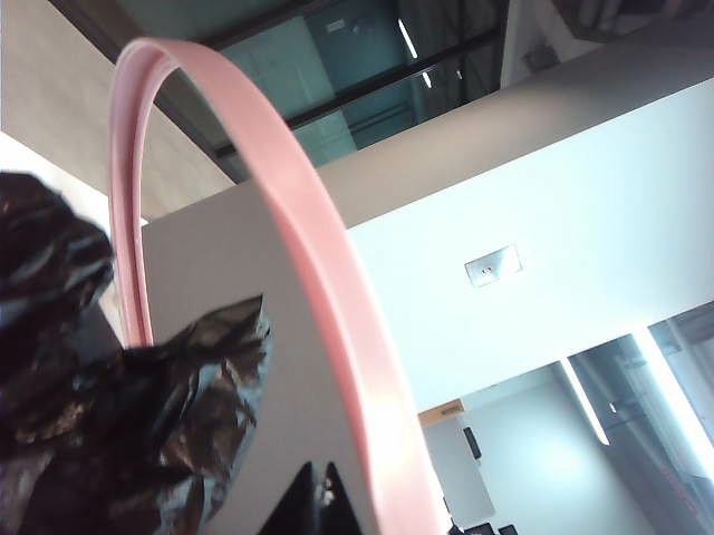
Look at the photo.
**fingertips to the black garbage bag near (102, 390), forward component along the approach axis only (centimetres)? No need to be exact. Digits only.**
7

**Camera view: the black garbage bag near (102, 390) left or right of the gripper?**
left

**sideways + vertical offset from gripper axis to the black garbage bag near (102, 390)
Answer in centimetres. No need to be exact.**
left: 9, down: 5

